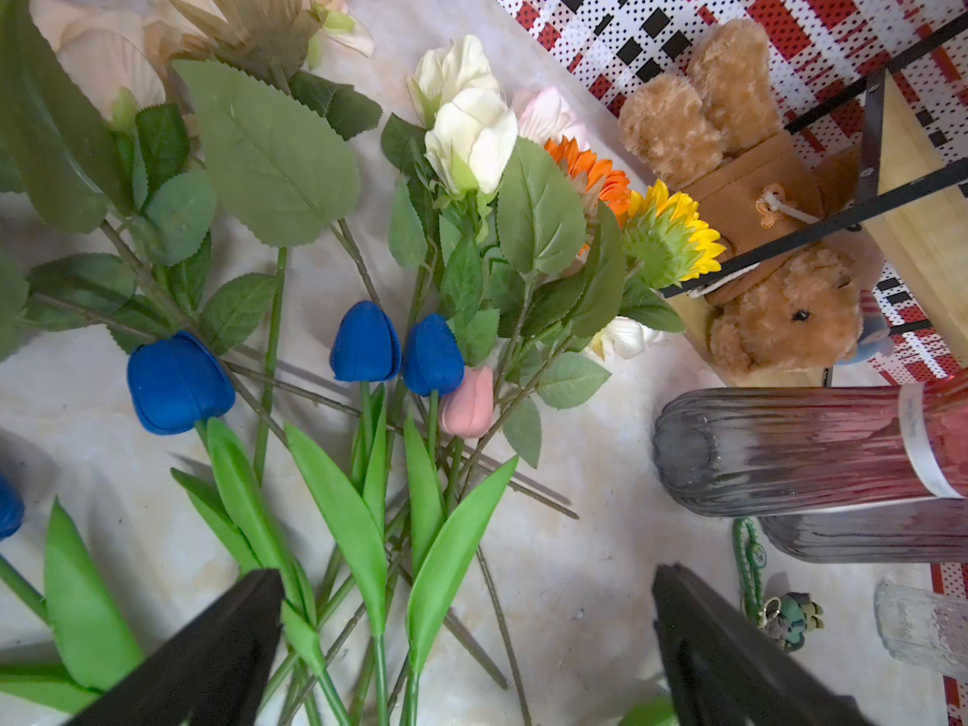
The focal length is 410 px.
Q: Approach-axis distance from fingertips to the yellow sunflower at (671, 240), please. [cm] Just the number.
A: 25.2
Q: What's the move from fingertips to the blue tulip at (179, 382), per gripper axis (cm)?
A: 12.4 left, 0.0 up and 9.0 forward
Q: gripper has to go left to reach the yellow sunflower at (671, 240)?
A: No.
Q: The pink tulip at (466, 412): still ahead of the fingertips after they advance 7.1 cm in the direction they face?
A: Yes.
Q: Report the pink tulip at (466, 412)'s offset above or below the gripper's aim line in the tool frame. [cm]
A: 4.7 down
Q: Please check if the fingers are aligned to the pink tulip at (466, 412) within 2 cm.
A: No.
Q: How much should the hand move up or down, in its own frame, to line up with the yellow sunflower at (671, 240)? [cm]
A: 2.3 up
